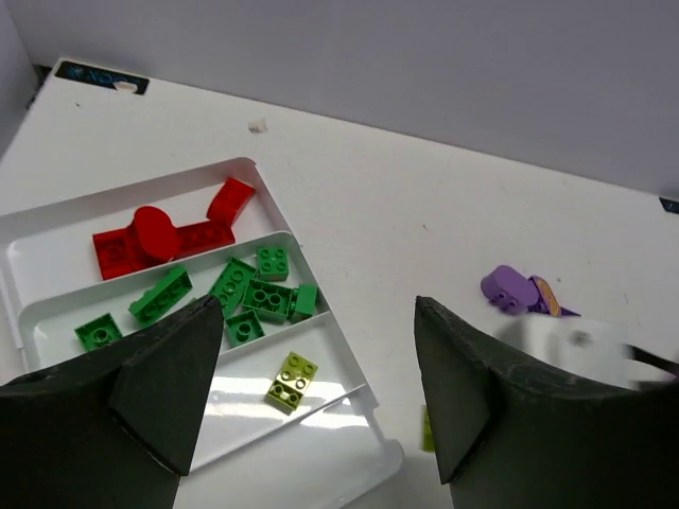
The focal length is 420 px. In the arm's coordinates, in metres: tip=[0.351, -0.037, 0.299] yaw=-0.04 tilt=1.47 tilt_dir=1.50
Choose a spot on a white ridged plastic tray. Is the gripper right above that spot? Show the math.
White ridged plastic tray: pixel (316, 456)
Going straight down, the gripper lands at: (239, 441)
Gap right in the image ≈ 0.072 m
Gap up in the image ≈ -0.010 m
Image right, in the arm's axes = (cos(yaw), sin(yaw)) = (cos(-0.04), sin(-0.04)) = (0.999, -0.040)
Image up, in the arm's axes = (-sin(yaw), cos(yaw)) = (0.040, 0.999)
Move = gap right · image right + gap up · image up = 0.072 · (0.999, -0.040) + (-0.010) · (0.040, 0.999) = (0.072, -0.013) m
Goal = tip + move = (0.351, -0.037) + (0.072, -0.013) = (0.423, -0.050) m
Length of the move = √(0.072² + (-0.013)²) = 0.073 m
Lined up (within 0.02 m)? 0.073 ≥ 0.02, so no
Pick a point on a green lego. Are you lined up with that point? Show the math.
Green lego: pixel (175, 285)
Going straight down, the gripper lands at: (239, 441)
Gap right in the image ≈ -0.082 m
Gap up in the image ≈ 0.137 m
Image right, in the arm's axes = (cos(yaw), sin(yaw)) = (cos(-0.04), sin(-0.04)) = (0.999, -0.040)
Image up, in the arm's axes = (-sin(yaw), cos(yaw)) = (0.040, 0.999)
Move = gap right · image right + gap up · image up = -0.082 · (0.999, -0.040) + 0.137 · (0.040, 0.999) = (-0.076, 0.140) m
Goal = tip + move = (0.351, -0.037) + (-0.076, 0.140) = (0.275, 0.103) m
Length of the move = √((-0.076)² + 0.140²) = 0.159 m
Lined up (within 0.02 m)? 0.159 ≥ 0.02, so no
